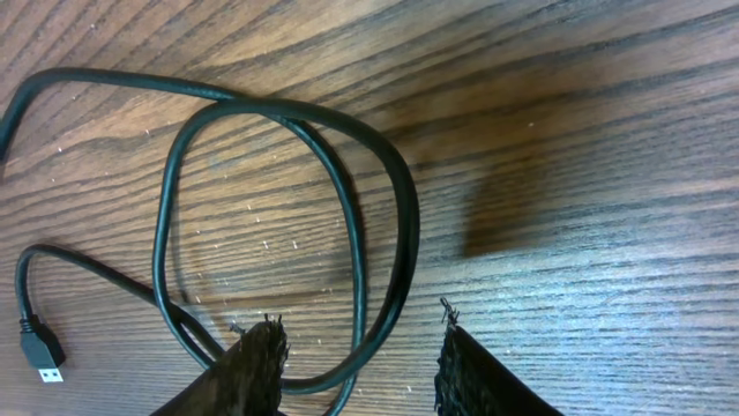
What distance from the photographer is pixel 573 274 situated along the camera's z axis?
0.341 feet

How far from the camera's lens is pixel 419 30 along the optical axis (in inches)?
3.72

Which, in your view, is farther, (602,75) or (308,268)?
(308,268)

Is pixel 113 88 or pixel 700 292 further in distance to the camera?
pixel 113 88

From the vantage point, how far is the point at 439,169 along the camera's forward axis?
106 millimetres

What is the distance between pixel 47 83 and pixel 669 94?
0.20m

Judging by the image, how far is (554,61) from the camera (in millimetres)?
87

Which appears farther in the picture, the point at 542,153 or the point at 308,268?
the point at 308,268

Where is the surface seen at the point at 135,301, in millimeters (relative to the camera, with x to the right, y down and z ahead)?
(-114, 47, 183)

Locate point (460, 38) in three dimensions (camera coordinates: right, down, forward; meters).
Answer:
(0.023, -0.041, 0.092)

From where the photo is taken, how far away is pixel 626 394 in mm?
112

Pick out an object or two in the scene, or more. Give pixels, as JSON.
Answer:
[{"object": "thin black looped USB cord", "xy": [249, 106]}]

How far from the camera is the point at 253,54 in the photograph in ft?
0.37

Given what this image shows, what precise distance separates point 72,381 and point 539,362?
285mm

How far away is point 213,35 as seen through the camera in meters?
0.12

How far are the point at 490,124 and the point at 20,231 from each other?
0.786 ft

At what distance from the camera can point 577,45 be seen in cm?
8.4

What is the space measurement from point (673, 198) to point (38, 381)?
14.60 inches
